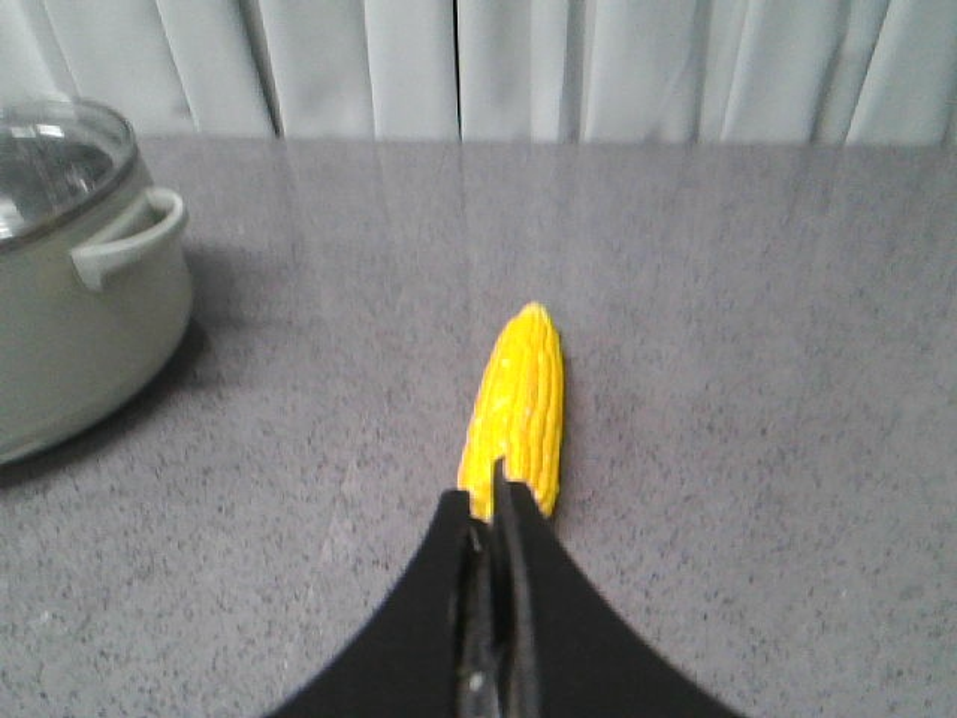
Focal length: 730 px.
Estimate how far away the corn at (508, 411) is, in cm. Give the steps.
Real size ≈ 5.0 cm
Edge pixels: (474, 409), (563, 415)
Size in pixels = sqrt((563 - 474)^2 + (415 - 409)^2) = 89 px
Depth = focal length * real size / size in pixels = 730 * 5.0 / 89 = 41.0 cm
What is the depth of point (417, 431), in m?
0.440
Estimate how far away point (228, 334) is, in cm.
51.9
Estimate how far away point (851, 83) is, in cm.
71.0
